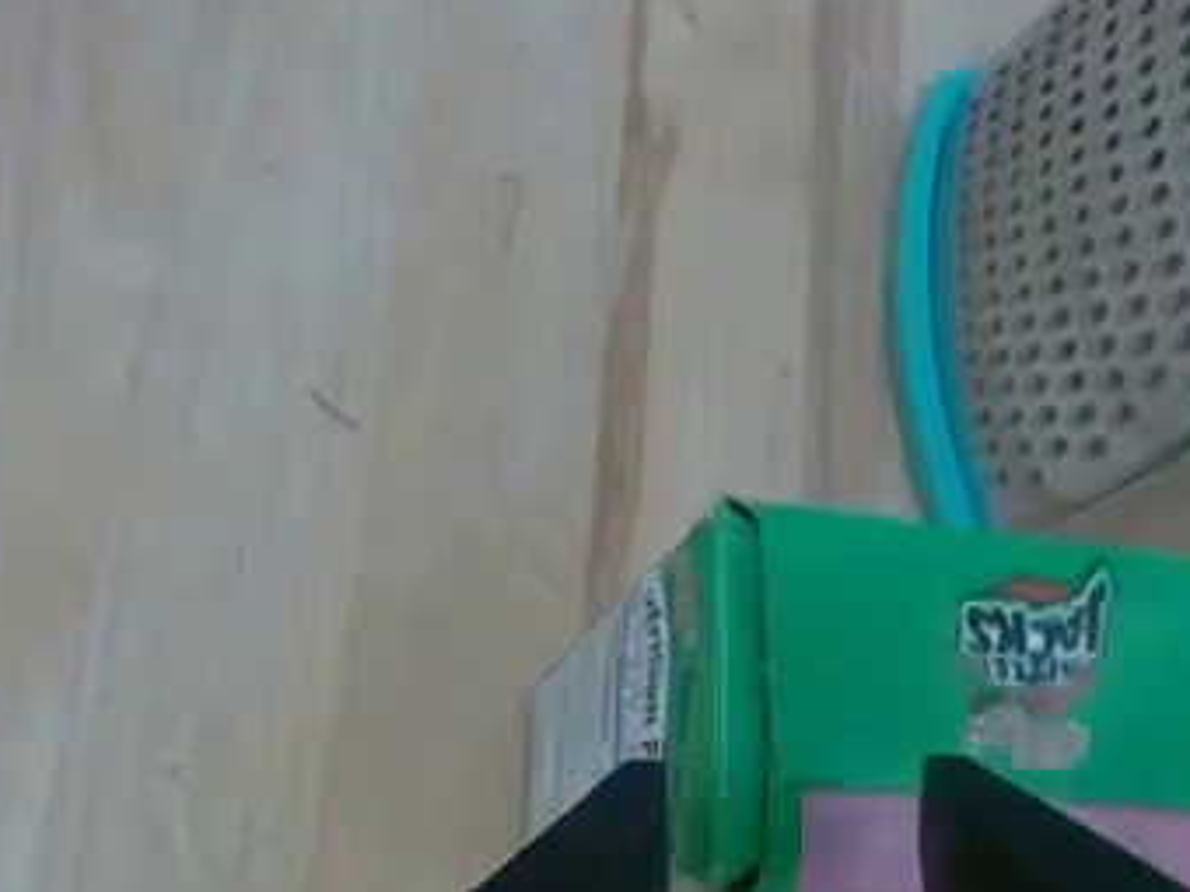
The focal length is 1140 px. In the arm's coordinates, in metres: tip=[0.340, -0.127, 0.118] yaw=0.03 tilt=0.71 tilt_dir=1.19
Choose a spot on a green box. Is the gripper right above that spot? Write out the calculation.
Green box: pixel (995, 715)
Where the gripper would land: (764, 803)
Gap right in the image ≈ 0.026 m
Gap up in the image ≈ 0.010 m
Image right, in the arm's axes = (cos(yaw), sin(yaw)) = (cos(0.03), sin(0.03)) = (1.000, 0.030)
Image up, in the arm's axes = (-sin(yaw), cos(yaw)) = (-0.030, 1.000)
Move = gap right × image right + gap up × image up = 0.026 × (1.000, 0.030) + 0.010 × (-0.030, 1.000) = (0.026, 0.011) m
Target = tip + move = (0.340, -0.127) + (0.026, 0.011) = (0.366, -0.116) m
Length of the move = √(0.026² + 0.011²) = 0.028 m
Lined up (within 0.02 m)? 0.028 ≥ 0.02, so no
